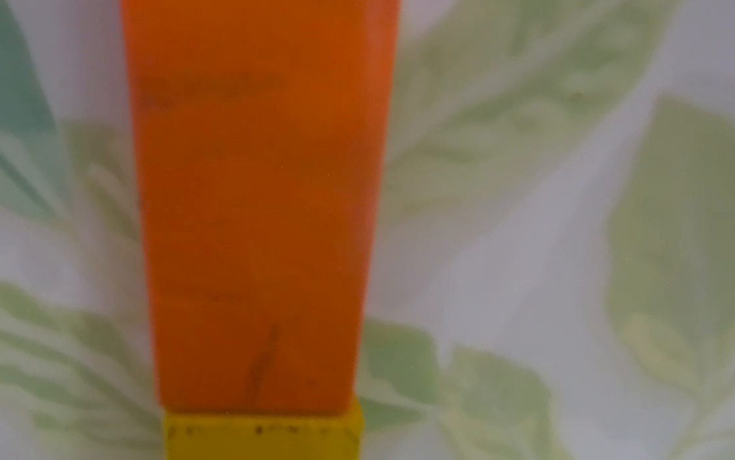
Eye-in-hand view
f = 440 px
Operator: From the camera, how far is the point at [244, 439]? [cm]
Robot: The point at [244, 439] has a depth from the camera of 6.4 cm.
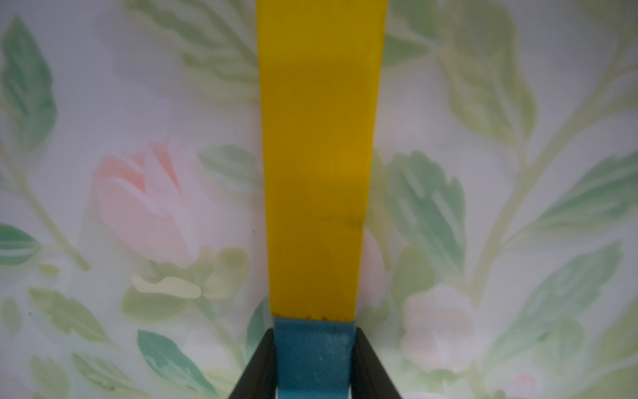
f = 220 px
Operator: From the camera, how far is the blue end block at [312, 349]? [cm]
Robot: The blue end block at [312, 349] has a depth from the camera of 8.0 cm.
